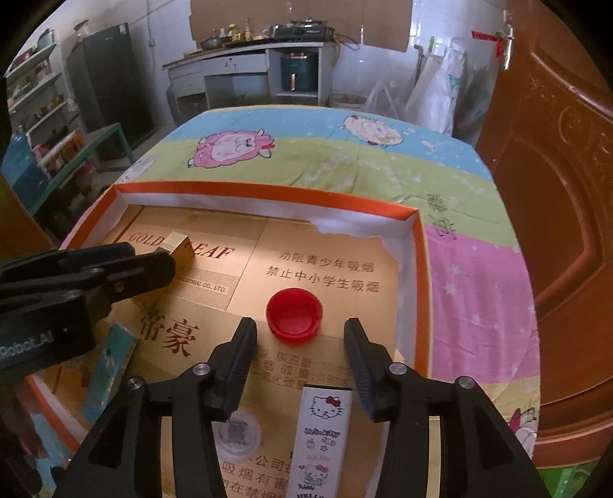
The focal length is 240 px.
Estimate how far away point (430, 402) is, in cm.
6.2
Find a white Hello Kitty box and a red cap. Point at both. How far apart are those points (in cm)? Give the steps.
White Hello Kitty box: pixel (322, 441), depth ≈ 8.8 cm
Red cap: pixel (294, 314), depth ≈ 13.2 cm
Difference across the image ≈ 5.6 cm
Depth difference = 13.2 − 8.8 = 4.4 cm
Distance = √(difference across the image² + depth difference²) = √(5.6² + 4.4²) = 7.1 cm
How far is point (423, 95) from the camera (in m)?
0.84
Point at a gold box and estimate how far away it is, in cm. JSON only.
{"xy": [178, 245], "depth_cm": 14.9}
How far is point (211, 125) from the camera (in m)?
0.33
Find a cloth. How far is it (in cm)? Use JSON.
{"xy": [479, 291], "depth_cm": 14.7}
